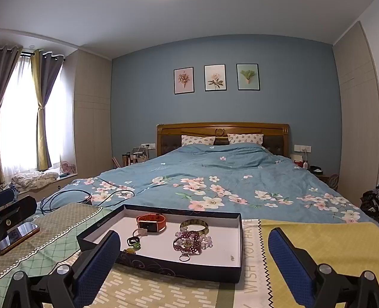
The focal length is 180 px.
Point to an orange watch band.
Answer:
(151, 222)

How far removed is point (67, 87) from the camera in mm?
2185

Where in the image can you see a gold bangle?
[194,226]

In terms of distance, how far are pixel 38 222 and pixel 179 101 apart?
2.429 m

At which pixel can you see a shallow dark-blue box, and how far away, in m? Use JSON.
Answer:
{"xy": [162, 265], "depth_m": 0.228}

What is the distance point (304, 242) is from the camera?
0.277 metres

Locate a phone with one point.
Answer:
[18, 235]

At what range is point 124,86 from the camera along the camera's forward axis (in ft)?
9.334

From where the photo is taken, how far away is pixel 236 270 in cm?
20.4

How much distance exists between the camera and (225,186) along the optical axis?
96.8 centimetres

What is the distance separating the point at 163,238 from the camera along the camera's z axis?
33.6 centimetres

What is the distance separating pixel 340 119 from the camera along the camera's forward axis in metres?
1.898

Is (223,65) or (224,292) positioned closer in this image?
(224,292)

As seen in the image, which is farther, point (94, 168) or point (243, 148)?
point (94, 168)

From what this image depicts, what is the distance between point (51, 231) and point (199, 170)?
0.940 metres

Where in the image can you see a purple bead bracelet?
[187,243]

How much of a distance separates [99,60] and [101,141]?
4.704 ft

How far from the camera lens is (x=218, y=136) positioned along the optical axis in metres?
2.357

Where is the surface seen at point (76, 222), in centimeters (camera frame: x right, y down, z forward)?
(-30.4, 16.9, 39.5)

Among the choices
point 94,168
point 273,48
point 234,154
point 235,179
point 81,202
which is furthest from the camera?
point 94,168

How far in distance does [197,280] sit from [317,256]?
0.219 m

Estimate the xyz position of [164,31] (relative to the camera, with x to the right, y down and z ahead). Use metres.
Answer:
(-0.362, -1.769, 2.171)
